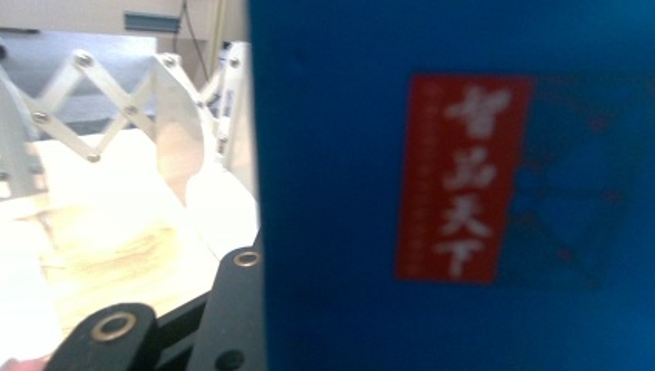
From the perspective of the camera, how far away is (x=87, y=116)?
139.6 cm

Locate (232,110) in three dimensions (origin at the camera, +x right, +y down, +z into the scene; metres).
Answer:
(-0.114, -0.089, 0.397)

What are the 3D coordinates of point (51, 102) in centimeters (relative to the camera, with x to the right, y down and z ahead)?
(-22.7, -6.8, 27.2)

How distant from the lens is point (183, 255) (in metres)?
0.329

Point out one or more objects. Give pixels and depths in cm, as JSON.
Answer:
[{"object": "red label", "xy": [464, 178], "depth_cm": 4.3}, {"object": "white accordion book rack", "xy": [162, 116], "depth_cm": 32.6}]

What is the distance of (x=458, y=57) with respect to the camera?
0.127 ft

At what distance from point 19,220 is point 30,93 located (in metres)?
1.498

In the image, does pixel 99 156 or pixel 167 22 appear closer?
pixel 99 156

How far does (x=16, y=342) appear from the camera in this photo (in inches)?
9.23

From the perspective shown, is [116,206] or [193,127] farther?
[116,206]

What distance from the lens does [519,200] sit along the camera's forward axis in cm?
4.3

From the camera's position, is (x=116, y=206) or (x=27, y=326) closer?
(x=27, y=326)

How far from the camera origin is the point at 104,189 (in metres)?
0.359

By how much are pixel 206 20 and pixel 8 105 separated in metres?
1.491

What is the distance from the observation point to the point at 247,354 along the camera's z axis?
0.057 meters

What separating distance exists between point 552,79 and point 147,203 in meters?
0.396

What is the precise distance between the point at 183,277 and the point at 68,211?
13.4 centimetres

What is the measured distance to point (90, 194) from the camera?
34.9 centimetres
